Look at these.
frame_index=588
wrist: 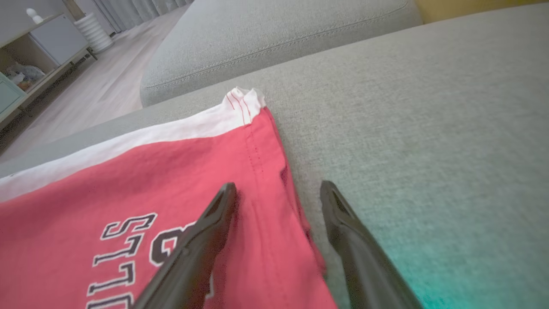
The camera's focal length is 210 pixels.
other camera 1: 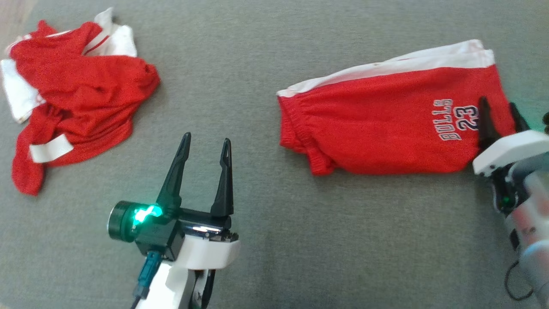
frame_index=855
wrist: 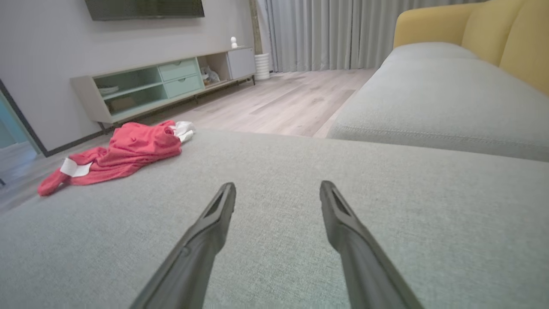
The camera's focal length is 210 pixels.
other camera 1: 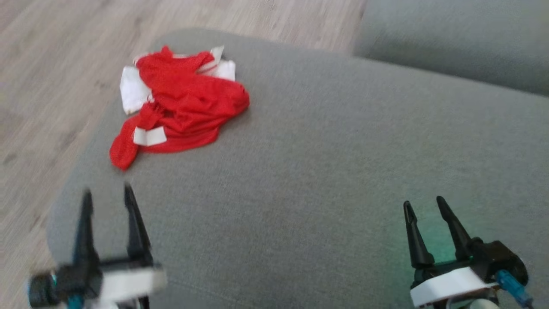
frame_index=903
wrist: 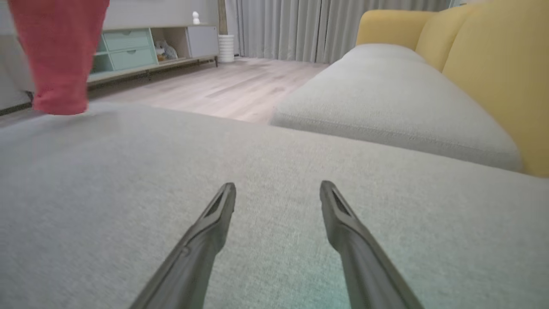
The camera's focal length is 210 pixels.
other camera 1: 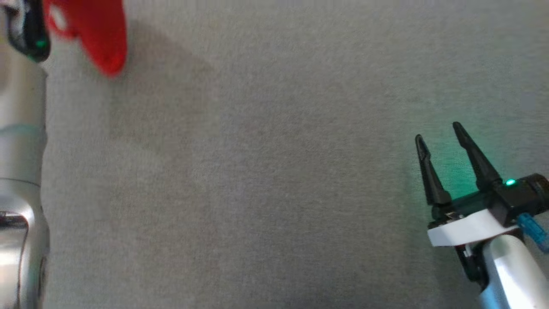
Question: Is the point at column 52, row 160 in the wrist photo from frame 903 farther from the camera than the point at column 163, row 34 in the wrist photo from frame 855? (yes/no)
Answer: No.

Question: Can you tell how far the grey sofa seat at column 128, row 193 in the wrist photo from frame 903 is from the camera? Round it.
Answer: 19 centimeters.

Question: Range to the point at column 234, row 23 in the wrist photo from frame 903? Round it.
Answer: 336 centimeters.

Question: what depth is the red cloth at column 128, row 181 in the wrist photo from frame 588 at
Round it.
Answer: 12 centimeters.

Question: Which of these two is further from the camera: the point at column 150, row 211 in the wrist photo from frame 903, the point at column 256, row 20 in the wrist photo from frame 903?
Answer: The point at column 256, row 20 in the wrist photo from frame 903.

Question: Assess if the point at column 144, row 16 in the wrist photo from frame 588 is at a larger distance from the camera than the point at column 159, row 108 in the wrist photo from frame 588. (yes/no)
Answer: Yes.

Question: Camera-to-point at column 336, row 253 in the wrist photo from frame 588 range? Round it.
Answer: 8 centimeters.

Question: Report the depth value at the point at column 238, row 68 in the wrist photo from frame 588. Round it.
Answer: 37 centimeters.

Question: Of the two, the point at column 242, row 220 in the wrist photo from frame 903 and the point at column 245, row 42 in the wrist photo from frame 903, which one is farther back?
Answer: The point at column 245, row 42 in the wrist photo from frame 903.

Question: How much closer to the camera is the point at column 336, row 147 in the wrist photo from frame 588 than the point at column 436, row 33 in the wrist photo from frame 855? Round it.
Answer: 182 centimeters.

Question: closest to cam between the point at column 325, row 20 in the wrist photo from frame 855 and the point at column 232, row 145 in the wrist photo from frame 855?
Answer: The point at column 232, row 145 in the wrist photo from frame 855.

